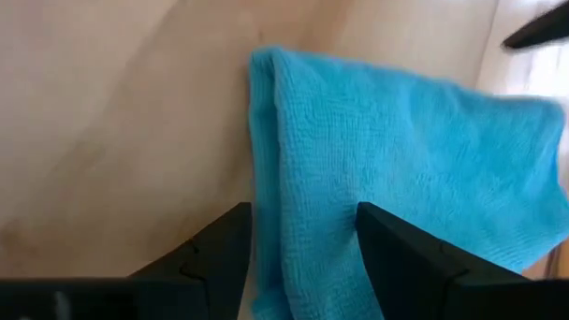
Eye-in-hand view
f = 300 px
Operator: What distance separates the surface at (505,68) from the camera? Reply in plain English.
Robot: Roughly 25.9 centimeters.
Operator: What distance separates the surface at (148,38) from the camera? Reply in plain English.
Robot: Roughly 9.7 centimeters.
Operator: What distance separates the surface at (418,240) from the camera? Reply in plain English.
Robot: Roughly 7.5 centimeters.
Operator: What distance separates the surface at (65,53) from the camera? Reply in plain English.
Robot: Roughly 8.4 centimeters.
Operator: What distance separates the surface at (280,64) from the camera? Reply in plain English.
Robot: Roughly 11.1 centimeters.
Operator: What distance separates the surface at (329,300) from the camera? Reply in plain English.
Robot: Roughly 10.9 centimeters.
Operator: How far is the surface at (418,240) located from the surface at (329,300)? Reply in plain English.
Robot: Approximately 4.9 centimeters.
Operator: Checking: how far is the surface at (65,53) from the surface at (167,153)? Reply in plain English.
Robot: Estimated: 4.0 centimeters.
